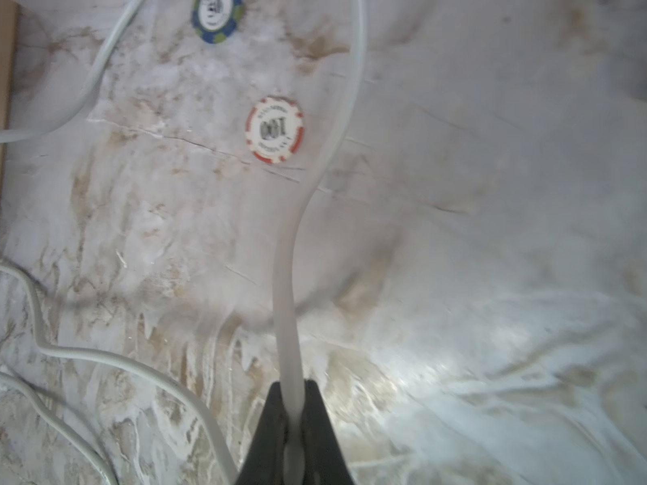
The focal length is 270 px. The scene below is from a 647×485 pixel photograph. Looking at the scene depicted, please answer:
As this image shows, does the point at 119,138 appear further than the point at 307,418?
Yes

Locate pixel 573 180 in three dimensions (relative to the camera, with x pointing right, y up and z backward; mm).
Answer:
(118, 28, -144)

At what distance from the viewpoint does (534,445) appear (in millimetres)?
155

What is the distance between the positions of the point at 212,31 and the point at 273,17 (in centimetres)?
4.6

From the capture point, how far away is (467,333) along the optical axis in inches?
6.24

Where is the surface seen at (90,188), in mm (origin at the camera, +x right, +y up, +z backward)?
(-207, 45, -220)

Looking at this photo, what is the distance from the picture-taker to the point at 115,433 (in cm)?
23.1

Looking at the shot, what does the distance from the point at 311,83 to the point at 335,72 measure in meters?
0.016

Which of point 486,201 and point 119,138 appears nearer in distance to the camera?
point 486,201

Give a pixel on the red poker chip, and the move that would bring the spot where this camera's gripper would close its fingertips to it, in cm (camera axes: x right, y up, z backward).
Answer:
(275, 128), offset (-2.2, 12.0, -8.0)

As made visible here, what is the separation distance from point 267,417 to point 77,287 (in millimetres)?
266

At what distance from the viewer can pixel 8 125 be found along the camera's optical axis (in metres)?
0.241

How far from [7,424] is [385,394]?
42.5cm

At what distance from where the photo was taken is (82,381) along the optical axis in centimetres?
23.8

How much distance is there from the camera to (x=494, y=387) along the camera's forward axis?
0.157 m

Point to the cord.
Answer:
(286,314)

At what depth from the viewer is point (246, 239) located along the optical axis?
0.186m

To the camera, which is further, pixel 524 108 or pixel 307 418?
pixel 524 108

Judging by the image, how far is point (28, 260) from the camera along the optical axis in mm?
247
